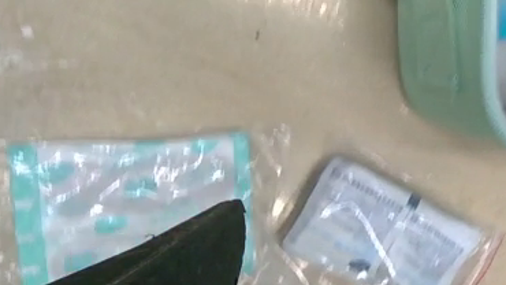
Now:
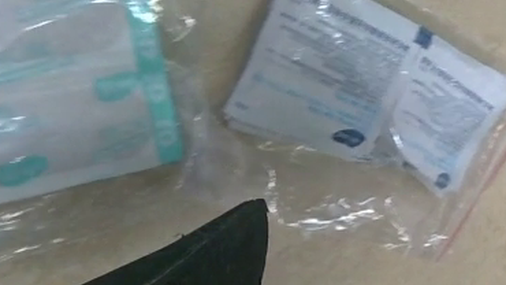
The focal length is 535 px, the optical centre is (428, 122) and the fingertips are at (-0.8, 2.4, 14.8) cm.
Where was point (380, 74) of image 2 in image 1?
[383, 224]
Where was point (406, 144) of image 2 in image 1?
[398, 272]
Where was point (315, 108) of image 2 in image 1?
[339, 244]
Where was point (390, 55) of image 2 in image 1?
[390, 211]
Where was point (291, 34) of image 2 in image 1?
[329, 197]
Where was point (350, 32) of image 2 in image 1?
[366, 196]
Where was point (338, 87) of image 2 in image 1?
[355, 231]
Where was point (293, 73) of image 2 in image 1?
[327, 221]
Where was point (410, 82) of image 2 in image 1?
[403, 230]
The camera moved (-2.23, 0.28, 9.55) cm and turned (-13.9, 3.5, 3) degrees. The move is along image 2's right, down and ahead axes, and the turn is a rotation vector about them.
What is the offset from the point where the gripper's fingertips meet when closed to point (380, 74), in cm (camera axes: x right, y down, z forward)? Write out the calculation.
Same point in image 1: (383, 224)
Lens distortion: small
Corrected for the turn = (383, 224) rotated by (13.9, -3.5, -3) degrees = (353, 96)
Shift in x = 353 - 380 = -27 px
Pixels from centre = 353 - 428 = -75 px
Depth = (focal length * move right - pixels from centre * move ahead) / shift = (535 * (-2.23) - (-75) * 9.55) / (-27) = (-1193.05 - (-716.25)) / (-27) = -476.8 / (-27) = 17.7 cm
Right of the camera = (x - centre x) * depth / focal length = (380 - 428) * 17.7 / 535 = -1.6 cm
Down from the camera = (y - centre y) * depth / focal length = (74 - 122) * 17.7 / 535 = -1.6 cm
From the fingertips = (right, down, depth) - fingertips = (-1.6, -1.6, 17.7) - (-0.8, 2.4, 14.8) = (-0.8, -4.0, 2.9) cm
Between the fingers? no
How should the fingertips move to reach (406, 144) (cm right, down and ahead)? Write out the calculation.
Same point in image 1: (398, 272)
Lens distortion: small
Corrected for the turn = (398, 272) rotated by (13.9, -3.5, -3) degrees = (371, 141)
Shift in x = 371 - 406 = -35 px
Pixels from centre = 371 - 428 = -57 px
Depth = (focal length * move right - pixels from centre * move ahead) / shift = (535 * (-2.23) - (-57) * 9.55) / (-35) = (-1193.05 - (-544.35)) / (-35) = -648.7 / (-35) = 18.5 cm
Right of the camera = (x - centre x) * depth / focal length = (406 - 428) * 18.5 / 535 = -0.8 cm
Down from the camera = (y - centre y) * depth / focal length = (144 - 122) * 18.5 / 535 = 0.8 cm
From the fingertips = (right, down, depth) - fingertips = (-0.8, 0.8, 18.5) - (-0.8, 2.4, 14.8) = (0.0, -1.6, 3.7) cm
Between the fingers? no
